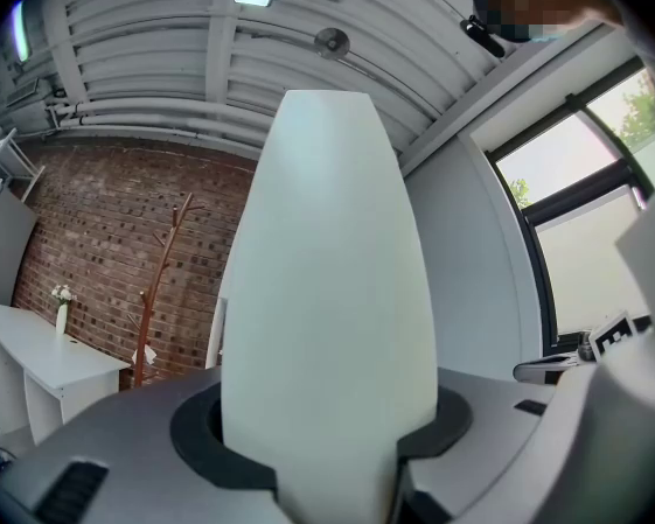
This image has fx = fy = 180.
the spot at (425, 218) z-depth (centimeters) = 141.9
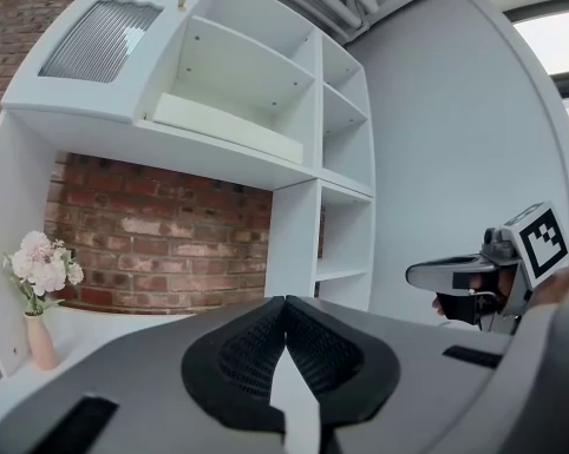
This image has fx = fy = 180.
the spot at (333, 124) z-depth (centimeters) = 65.9
